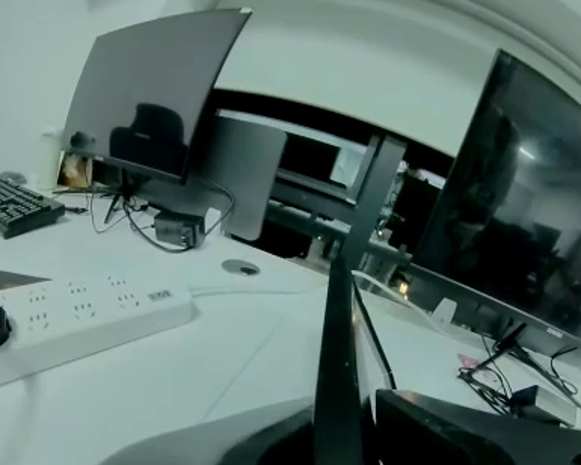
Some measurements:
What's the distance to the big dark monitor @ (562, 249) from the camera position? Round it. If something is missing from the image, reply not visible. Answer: about 18 cm
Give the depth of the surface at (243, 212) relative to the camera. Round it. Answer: about 50 cm
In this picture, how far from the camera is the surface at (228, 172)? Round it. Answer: about 50 cm
